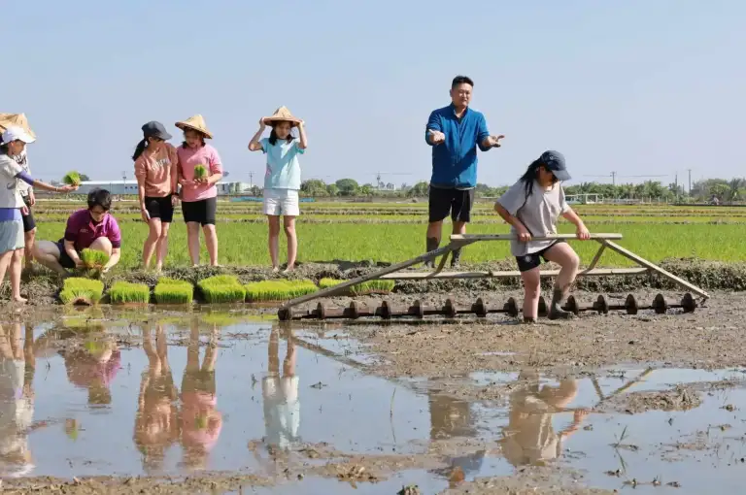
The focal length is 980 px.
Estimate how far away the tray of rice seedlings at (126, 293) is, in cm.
881.2
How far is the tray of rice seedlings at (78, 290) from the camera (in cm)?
872.7
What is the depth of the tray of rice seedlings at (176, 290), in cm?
889.8
